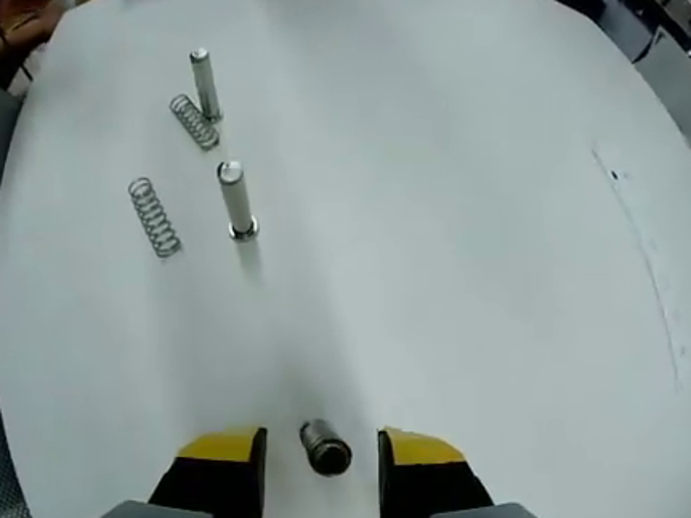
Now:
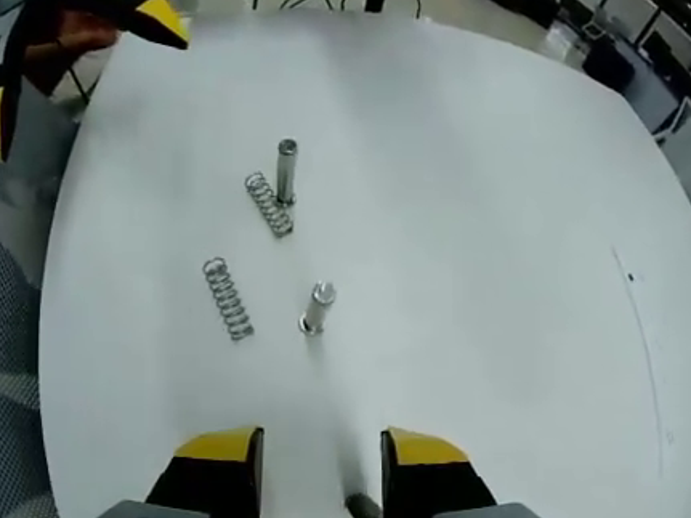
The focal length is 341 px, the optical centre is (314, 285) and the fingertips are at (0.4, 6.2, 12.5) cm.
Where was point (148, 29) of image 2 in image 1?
out of view
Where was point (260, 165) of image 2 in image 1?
[188, 91]
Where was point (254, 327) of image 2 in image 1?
[182, 243]
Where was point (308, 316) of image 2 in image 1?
[237, 222]
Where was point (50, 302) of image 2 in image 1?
[0, 267]
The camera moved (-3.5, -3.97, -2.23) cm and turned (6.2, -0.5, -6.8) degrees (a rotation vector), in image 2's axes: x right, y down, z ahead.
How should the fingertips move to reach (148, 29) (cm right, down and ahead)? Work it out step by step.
In image 1: out of view, so can't triangulate
Estimated depth ≈ 15.4 cm
Right of the camera ≈ -10.8 cm
Down from the camera ≈ -16.5 cm
Offset = (right, down, depth) - fingertips = (-10.8, -16.5, 15.4) - (0.4, 6.2, 12.5) = (-11.2, -22.7, 2.9) cm
Is that point where the fingertips would close? no
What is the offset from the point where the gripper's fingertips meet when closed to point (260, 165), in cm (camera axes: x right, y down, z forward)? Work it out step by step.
In image 1: (188, 91)
Lens distortion: too large to triangulate
Estimated depth ≈ 26.0 cm
Right of the camera ≈ -4.4 cm
Down from the camera ≈ -9.6 cm
Offset = (right, down, depth) - fingertips = (-4.4, -9.6, 26.0) - (0.4, 6.2, 12.5) = (-4.8, -15.8, 13.5) cm
Is that point where the fingertips would close? no
